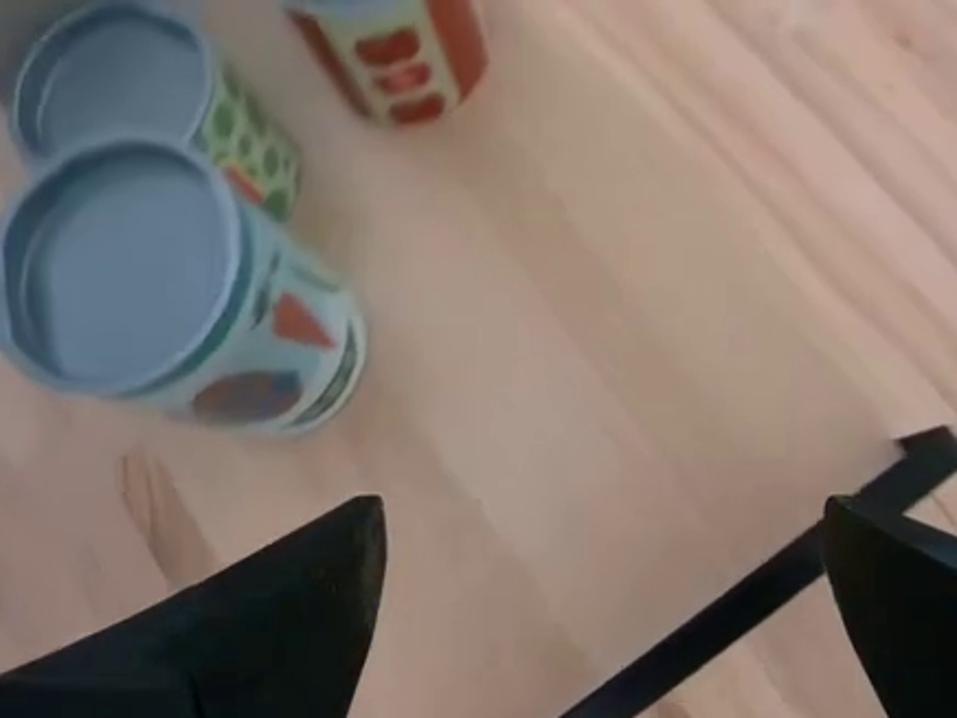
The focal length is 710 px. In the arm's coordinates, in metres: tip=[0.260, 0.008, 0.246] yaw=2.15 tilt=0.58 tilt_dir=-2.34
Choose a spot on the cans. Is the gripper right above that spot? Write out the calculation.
Cans: at (126, 264)
Where the gripper would land: (636, 536)
Gap right in the image ≈ -0.117 m
Gap up in the image ≈ 0.062 m
Image right, in the arm's axes = (cos(yaw), sin(yaw)) = (cos(2.15), sin(2.15)) = (-0.547, 0.837)
Image up, in the arm's axes = (-sin(yaw), cos(yaw)) = (-0.837, -0.547)
Move = gap right × image right + gap up × image up = -0.117 × (-0.547, 0.837) + 0.062 × (-0.837, -0.547) = (0.012, -0.132) m
Target = tip + move = (0.260, 0.008) + (0.012, -0.132) = (0.272, -0.124) m
Length of the move = √(0.012² + (-0.132)²) = 0.133 m
Lined up (within 0.02 m)? 0.133 ≥ 0.02, so no
